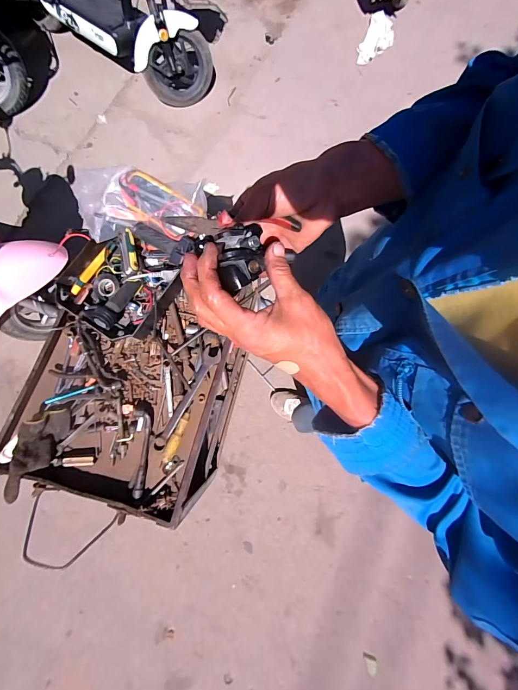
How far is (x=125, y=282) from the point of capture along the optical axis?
0.693 metres

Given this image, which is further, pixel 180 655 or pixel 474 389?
pixel 180 655

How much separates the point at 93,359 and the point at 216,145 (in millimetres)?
1339

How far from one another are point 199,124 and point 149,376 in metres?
1.442

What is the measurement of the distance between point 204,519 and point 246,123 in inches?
70.56

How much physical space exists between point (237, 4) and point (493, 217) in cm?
232.4

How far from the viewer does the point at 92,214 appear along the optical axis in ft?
2.155

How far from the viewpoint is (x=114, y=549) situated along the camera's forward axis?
125.2cm

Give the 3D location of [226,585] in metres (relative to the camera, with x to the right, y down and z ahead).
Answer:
(-0.116, 0.821, 1.253)

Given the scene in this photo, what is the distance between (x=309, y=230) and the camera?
0.323 m

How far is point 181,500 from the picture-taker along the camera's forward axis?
0.657 m

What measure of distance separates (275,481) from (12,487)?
2.927 feet

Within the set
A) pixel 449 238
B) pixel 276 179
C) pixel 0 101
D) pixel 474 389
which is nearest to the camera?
pixel 474 389

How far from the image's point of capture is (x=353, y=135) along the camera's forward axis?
152.8 cm

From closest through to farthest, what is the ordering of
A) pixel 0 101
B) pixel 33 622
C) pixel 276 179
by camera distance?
pixel 276 179, pixel 33 622, pixel 0 101

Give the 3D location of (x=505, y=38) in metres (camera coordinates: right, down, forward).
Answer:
(1.343, -1.689, 1.613)

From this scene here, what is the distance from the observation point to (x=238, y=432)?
4.459ft

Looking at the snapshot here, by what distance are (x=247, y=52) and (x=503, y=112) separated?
6.479ft

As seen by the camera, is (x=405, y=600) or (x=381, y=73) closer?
(x=405, y=600)

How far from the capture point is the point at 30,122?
1462 millimetres

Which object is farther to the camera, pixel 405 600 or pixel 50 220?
pixel 50 220

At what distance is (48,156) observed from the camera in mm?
1460

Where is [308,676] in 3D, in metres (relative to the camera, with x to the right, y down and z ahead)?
(0.154, 1.041, 1.186)
